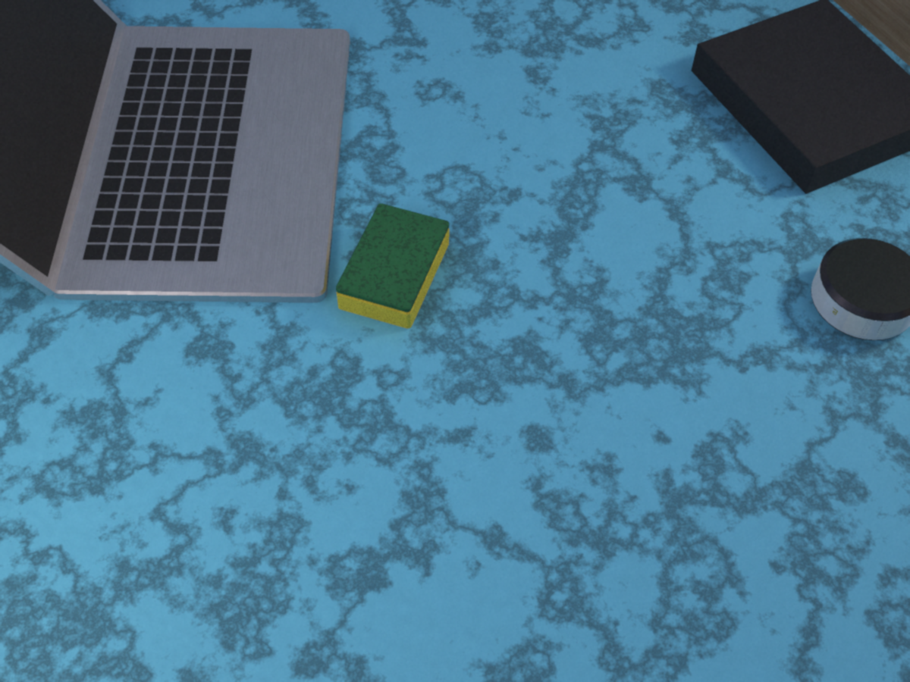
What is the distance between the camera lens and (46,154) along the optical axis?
0.956 meters

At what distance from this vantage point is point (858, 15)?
140.4cm

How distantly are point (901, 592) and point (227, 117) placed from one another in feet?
2.261

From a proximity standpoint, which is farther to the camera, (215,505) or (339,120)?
(339,120)

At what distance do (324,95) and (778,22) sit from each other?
44.0 cm

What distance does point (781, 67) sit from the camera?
104.9cm

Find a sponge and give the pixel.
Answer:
(393, 265)

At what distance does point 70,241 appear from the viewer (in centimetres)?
94.9

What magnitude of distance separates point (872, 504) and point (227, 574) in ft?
1.537

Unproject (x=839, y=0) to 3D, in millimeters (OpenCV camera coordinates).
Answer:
(484, -428, 1422)

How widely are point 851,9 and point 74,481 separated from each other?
1096mm

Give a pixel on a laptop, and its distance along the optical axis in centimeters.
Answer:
(167,156), 100.5 centimeters

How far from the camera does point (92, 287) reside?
3.021 feet

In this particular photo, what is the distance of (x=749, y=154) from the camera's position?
1.033 metres

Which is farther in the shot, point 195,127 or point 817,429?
point 195,127

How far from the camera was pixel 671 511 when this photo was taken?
0.824m

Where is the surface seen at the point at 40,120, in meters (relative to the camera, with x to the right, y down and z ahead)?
(-0.352, -0.187, 0.962)

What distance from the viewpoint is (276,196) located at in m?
0.980

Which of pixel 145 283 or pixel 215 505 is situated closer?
pixel 215 505
